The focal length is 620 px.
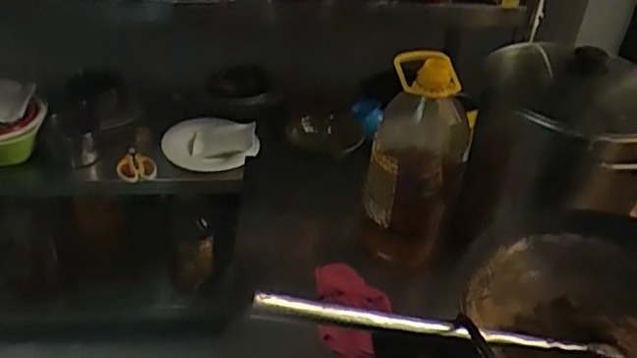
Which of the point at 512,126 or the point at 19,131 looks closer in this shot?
the point at 512,126

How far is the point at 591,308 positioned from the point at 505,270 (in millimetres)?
116

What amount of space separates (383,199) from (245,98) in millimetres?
817

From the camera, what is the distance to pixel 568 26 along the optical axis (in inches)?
65.18

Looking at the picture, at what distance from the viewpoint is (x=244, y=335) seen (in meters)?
1.745

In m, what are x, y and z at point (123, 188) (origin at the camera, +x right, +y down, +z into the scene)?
(-0.467, 0.022, 1.480)

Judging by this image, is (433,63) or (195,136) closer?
(433,63)

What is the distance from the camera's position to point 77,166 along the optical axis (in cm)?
143.1

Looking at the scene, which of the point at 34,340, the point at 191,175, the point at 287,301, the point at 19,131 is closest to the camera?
the point at 287,301

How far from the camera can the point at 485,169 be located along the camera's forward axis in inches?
44.75

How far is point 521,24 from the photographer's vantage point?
1445mm

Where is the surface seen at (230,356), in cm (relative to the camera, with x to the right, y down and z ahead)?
(-25.4, 51.1, 178.1)

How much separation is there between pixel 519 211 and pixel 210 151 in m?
0.834

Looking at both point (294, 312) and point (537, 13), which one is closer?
point (294, 312)

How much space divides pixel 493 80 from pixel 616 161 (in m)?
0.259

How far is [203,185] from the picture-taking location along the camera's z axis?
158.3cm

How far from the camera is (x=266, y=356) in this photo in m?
1.748

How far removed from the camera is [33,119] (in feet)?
4.199

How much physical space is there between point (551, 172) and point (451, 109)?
18.1 cm

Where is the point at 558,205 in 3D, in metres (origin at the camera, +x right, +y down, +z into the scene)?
(0.392, 0.043, 1.008)

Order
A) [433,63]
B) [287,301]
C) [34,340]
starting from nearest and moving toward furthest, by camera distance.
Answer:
[287,301] < [433,63] < [34,340]

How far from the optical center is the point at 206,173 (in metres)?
1.539

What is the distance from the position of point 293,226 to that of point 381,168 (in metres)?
0.555
